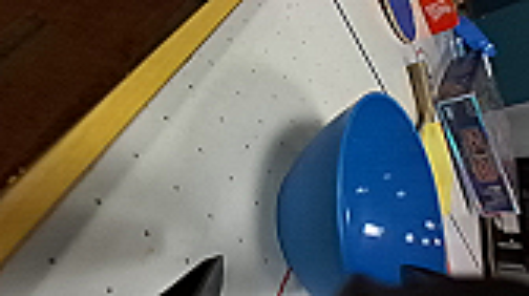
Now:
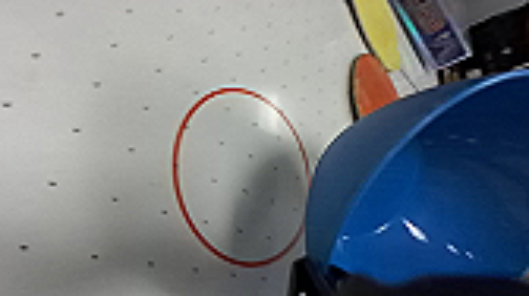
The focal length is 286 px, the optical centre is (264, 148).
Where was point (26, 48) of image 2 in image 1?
[207, 210]
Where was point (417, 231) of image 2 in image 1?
out of view
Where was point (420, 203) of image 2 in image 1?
out of view
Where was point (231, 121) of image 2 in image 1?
hidden
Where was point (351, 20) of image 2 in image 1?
hidden
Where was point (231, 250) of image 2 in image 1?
out of view
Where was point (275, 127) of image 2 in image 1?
hidden
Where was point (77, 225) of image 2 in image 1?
out of view
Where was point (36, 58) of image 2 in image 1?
[209, 216]
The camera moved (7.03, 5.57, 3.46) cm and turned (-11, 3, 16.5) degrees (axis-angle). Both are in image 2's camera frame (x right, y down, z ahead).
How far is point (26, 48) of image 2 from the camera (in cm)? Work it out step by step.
Match in image 1: (207, 210)
Lens distortion: small
Without the rotation = (207, 210) rotated by (11, -3, -16.5) degrees = (205, 171)
Parallax in x = 205 - 26 = 179 px
Pixels from centre = 205 - 264 = -59 px
Depth = (focal length * move right - pixels from centre * move ahead) / parallax = (286 * 7.03 - (-59) * 3.46) / 179 = (2010.58 - (-204.14)) / 179 = 2214.72 / 179 = 12.4 cm
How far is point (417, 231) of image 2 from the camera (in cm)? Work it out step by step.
Match in image 1: out of view, so can't triangulate
Estimated depth ≈ 19.1 cm
